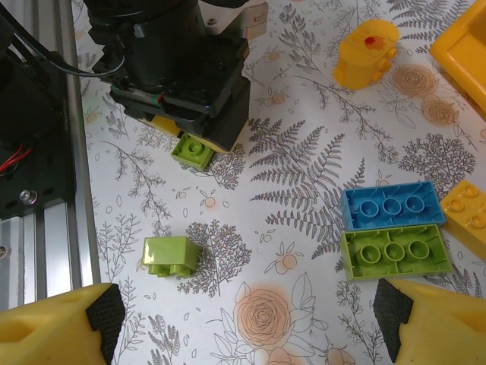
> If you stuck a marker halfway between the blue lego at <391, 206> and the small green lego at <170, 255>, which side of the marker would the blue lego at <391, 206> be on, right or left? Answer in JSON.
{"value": "right"}
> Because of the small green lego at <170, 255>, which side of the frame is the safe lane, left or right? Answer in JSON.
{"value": "right"}
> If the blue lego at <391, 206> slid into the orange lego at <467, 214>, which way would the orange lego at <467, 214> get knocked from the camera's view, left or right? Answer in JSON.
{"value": "right"}
